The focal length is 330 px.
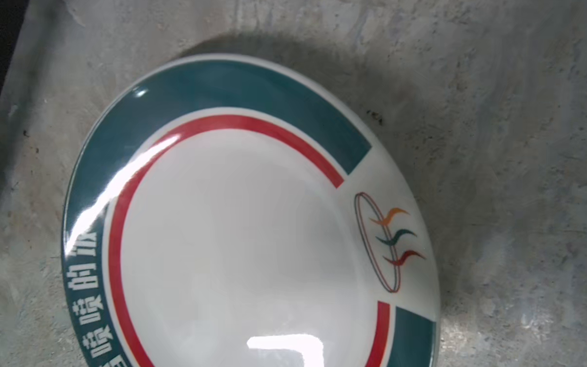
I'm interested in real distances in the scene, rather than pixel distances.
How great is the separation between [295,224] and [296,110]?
0.155ft

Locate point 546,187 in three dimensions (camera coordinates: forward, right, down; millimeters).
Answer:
(116, 97, 1)

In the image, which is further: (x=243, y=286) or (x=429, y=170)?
(x=243, y=286)

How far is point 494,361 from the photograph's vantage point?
0.125 meters

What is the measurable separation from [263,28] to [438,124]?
0.090 metres

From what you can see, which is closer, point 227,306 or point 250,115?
point 250,115

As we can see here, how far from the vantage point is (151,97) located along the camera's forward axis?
0.531 ft

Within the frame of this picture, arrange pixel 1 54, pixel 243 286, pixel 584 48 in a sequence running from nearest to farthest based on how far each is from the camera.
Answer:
pixel 584 48, pixel 243 286, pixel 1 54

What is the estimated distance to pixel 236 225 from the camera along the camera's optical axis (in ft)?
0.537

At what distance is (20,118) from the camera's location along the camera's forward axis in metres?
0.238

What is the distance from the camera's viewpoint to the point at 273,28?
0.161 metres

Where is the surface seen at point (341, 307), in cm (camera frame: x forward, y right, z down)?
(14.4, 2.2, 5.3)

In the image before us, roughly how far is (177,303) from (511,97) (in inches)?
7.22

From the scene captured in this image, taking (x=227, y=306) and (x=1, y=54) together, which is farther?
(x=1, y=54)

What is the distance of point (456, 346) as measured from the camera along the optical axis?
13.1 centimetres

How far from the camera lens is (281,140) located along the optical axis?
0.483ft

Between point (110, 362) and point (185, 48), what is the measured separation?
0.546ft

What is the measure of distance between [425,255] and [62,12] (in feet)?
0.768

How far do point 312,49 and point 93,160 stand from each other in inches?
4.72

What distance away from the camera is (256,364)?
0.164m

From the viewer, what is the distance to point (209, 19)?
0.175 meters

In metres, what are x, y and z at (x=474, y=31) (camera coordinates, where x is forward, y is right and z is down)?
(0.125, 0.070, -0.055)

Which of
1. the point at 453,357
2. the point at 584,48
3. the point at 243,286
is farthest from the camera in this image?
the point at 243,286
